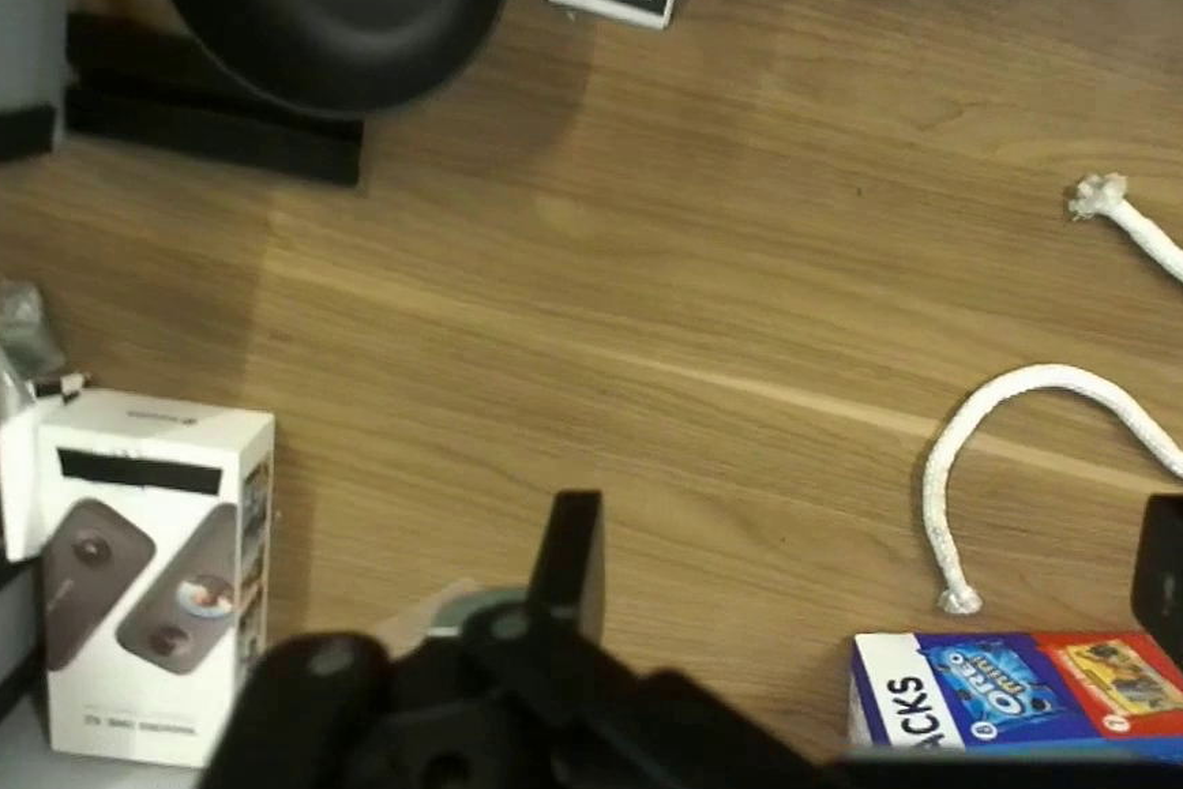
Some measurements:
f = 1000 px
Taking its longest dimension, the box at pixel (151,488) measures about 23cm.
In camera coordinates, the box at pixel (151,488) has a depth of 57cm.
